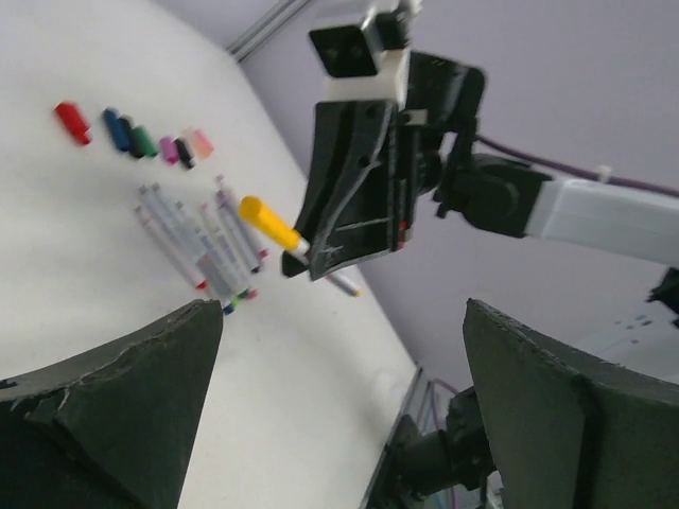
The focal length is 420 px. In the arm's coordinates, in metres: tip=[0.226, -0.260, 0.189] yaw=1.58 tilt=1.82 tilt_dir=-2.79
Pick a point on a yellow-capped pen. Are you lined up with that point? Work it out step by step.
Yellow-capped pen: pixel (253, 209)
Spot straight below the gripper: (55, 488)
Gap right in the picture: about -0.040 m, ignoring height (the point only appears right of the landing spot because of the viewpoint)
Gap up in the picture: about 0.054 m
Picture right, in the arm's axes = (cos(yaw), sin(yaw)) = (cos(1.58), sin(1.58)) = (-0.009, 1.000)
Picture up, in the arm's axes = (-sin(yaw), cos(yaw)) = (-1.000, -0.009)
Move = gap right * picture right + gap up * picture up = -0.040 * (-0.009, 1.000) + 0.054 * (-1.000, -0.009) = (-0.054, -0.040) m
New position = tip + move = (0.226, -0.260) + (-0.054, -0.040) = (0.172, -0.300) m
Length of the move = sqrt((-0.054)^2 + (-0.040)^2) = 0.067 m
Lined up (within 0.02 m)? 0.067 >= 0.02, so no
